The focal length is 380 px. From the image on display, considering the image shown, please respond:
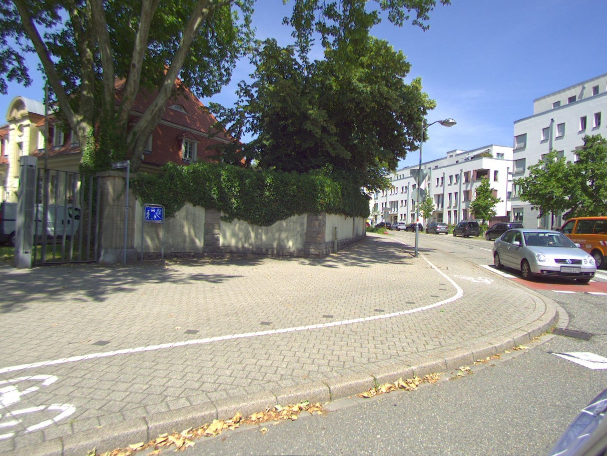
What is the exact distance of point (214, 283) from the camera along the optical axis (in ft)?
27.9

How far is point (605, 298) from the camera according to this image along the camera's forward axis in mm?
8524

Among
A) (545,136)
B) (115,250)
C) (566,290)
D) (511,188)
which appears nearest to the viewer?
(566,290)

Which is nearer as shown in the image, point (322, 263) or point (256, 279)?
point (256, 279)

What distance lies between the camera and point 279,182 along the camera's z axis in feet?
47.1

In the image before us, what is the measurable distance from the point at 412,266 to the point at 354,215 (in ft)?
26.5

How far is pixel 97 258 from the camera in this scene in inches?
479

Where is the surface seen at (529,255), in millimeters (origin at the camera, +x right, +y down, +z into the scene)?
(6589, 774, 11243)

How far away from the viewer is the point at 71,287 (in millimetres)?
7487

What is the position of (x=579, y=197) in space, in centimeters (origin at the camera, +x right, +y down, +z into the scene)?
(1606, -170, 2247)

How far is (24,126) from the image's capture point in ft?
84.9

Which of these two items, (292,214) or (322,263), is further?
(292,214)

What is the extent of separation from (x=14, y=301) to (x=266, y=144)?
13.6m

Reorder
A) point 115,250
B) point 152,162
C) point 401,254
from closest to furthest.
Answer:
point 115,250, point 401,254, point 152,162

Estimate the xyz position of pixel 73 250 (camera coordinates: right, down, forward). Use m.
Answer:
(-8.27, 0.77, 13.24)

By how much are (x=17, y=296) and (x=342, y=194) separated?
12.2 m

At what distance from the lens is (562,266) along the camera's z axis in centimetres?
1052

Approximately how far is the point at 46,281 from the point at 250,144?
1137 cm

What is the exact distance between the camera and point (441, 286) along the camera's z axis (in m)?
8.92

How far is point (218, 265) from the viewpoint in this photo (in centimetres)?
1154

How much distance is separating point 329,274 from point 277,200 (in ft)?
16.4

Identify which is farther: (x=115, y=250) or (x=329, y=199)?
(x=329, y=199)

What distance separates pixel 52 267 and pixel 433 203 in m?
65.8
